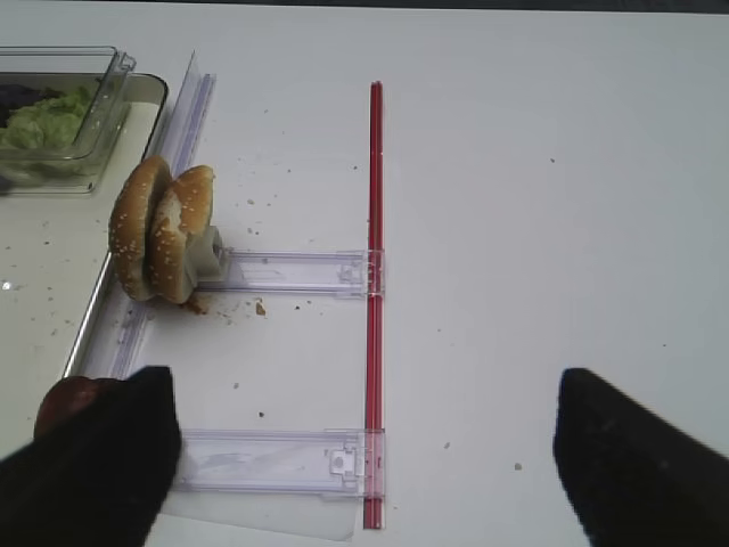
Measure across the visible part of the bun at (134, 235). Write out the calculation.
Actual size ≈ 8.4 cm
Opposite edges: (126, 292), (147, 158)
Apparent size = sqrt((147 - 126)^2 + (292 - 158)^2) = 136 px
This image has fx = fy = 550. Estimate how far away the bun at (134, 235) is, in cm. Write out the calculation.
Distance from the camera = focal length * actual size / apparent size = 550 * 8.4 / 136 = 34.0 cm
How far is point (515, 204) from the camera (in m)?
0.453
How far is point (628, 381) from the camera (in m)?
0.364
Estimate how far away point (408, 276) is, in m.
0.410
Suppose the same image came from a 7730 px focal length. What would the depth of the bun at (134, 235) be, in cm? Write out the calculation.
Distance from the camera = focal length * actual size / apparent size = 7730 * 8.4 / 136 = 477.4 cm
